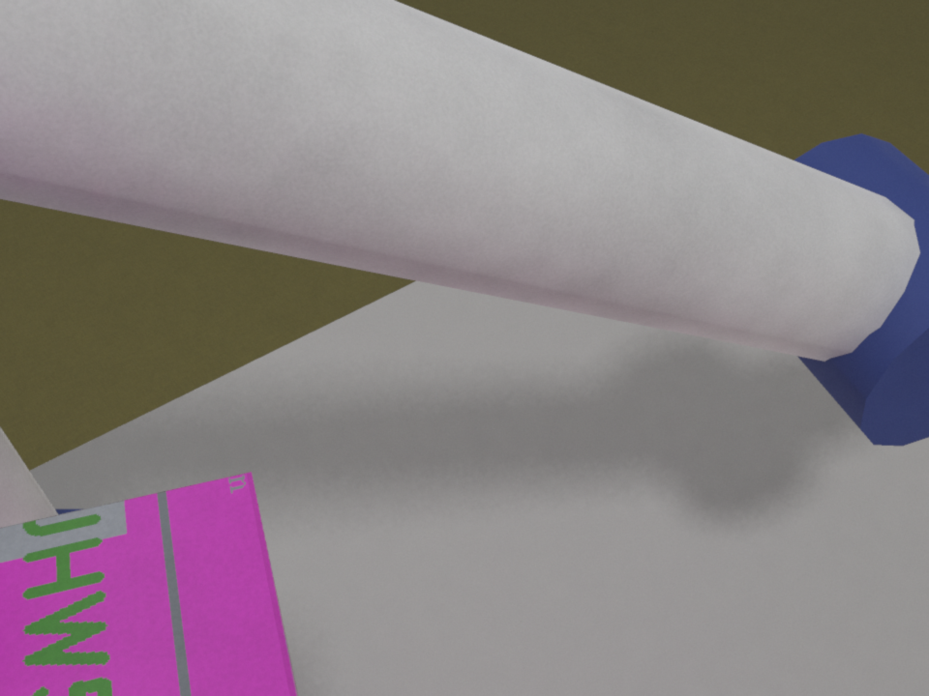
Question: distance from camera to the spot at column 888, row 157, in m? Return JSON.
Answer: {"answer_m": 0.333}

Question: is the spot at column 268, row 136 closer than 0.3 meters to the camera
Return JSON.
Answer: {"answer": true}

Question: Relative to the camera, is the spot at column 223, row 454 farther off than the spot at column 30, row 464? Return JSON.
Answer: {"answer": false}

Question: Say the depth of the spot at column 870, row 123. Give it in m. Return JSON.
Answer: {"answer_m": 2.262}

Question: How far away from the viewer does the spot at column 121, row 681 sit, in m? Return JSON.
Answer: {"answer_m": 0.128}

Question: Find the distance between the spot at column 382, row 137 and the camera. Give it in m. Return JSON.
Answer: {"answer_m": 0.184}

